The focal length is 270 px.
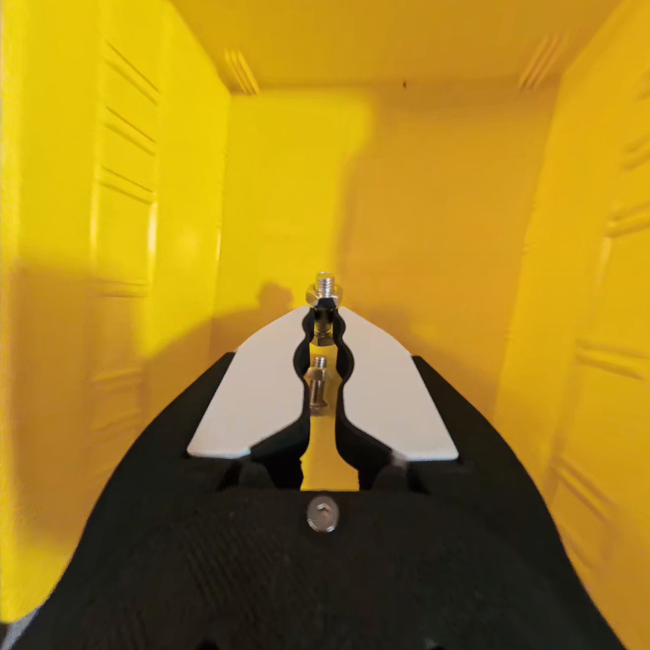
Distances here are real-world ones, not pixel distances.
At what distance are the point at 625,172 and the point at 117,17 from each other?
20.0 cm

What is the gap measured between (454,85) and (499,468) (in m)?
0.19

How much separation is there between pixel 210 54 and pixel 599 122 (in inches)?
7.55

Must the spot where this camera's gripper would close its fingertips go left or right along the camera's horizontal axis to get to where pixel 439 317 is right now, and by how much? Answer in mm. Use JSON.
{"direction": "right", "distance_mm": 68}

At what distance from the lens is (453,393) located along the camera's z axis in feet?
0.27

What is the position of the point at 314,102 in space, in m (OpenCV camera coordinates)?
(-0.006, -0.135, 0.165)

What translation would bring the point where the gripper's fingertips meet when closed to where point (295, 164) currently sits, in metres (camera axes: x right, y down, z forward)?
(-0.018, -0.093, 0.025)

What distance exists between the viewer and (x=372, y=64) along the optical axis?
14.5 centimetres

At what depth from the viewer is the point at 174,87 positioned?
13.6 cm

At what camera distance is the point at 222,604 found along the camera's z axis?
0.131 ft

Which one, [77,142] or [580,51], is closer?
[77,142]

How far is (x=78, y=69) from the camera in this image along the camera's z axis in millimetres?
100

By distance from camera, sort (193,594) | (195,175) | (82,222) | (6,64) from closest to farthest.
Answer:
(193,594)
(6,64)
(82,222)
(195,175)

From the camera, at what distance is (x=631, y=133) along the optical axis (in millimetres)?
95

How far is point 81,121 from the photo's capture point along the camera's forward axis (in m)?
0.10

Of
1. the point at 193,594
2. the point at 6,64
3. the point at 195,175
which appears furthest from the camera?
the point at 195,175

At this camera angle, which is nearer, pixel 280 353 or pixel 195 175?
pixel 280 353

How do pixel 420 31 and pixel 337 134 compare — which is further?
pixel 337 134

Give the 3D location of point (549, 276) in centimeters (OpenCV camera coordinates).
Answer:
(10.5, -2.3, 12.8)

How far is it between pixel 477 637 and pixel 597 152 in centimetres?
16.0

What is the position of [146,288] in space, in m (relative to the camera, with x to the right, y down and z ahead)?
(-0.091, -0.019, 0.139)

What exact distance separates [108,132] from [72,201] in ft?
0.11

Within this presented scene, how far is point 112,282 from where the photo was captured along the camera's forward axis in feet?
0.40

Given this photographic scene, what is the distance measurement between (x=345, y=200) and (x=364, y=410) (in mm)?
134

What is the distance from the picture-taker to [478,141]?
149 millimetres

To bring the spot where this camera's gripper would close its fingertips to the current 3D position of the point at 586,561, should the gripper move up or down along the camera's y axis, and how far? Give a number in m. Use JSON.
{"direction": "down", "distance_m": 0.087}

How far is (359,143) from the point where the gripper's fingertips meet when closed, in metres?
0.10
